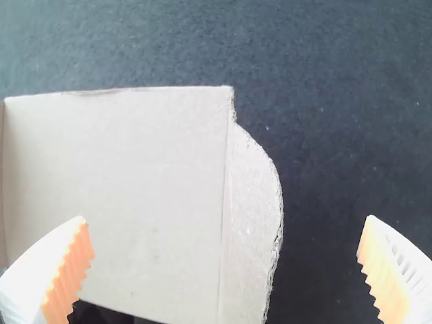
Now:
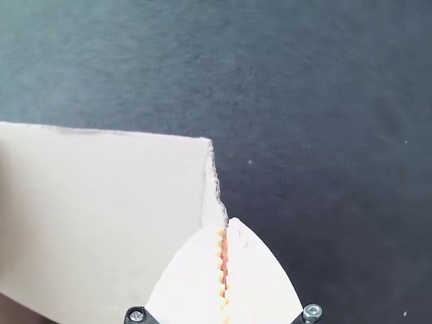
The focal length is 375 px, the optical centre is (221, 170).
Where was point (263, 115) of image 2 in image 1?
[277, 83]
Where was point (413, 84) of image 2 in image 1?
[418, 49]
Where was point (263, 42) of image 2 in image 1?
[272, 15]
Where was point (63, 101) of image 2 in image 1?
[76, 83]
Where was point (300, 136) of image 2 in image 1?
[315, 100]
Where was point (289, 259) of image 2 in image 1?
[311, 221]
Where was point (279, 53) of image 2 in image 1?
[289, 24]
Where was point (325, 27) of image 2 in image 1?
out of view
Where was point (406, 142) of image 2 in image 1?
[417, 103]
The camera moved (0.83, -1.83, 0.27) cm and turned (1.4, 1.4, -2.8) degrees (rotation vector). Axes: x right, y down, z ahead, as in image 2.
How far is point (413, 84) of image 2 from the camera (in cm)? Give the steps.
Match in image 1: (418, 49)
Lens distortion: too large to triangulate
Depth by eye ≈ 26.8 cm
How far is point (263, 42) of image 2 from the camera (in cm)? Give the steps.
Match in image 1: (272, 15)
Lens distortion: too large to triangulate
Depth by eye ≈ 30.6 cm
